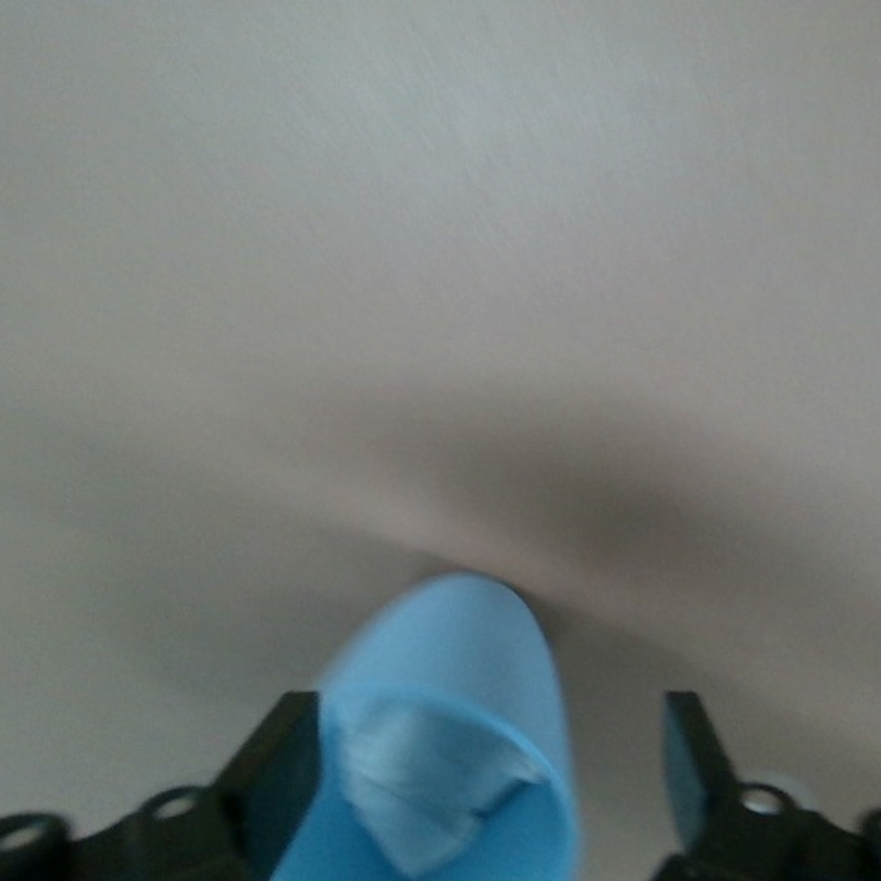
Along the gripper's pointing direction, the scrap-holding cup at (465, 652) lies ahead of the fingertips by 29mm.
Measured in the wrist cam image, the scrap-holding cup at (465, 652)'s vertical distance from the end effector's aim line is 4mm up.
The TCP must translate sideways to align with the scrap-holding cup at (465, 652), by 9mm to the left.
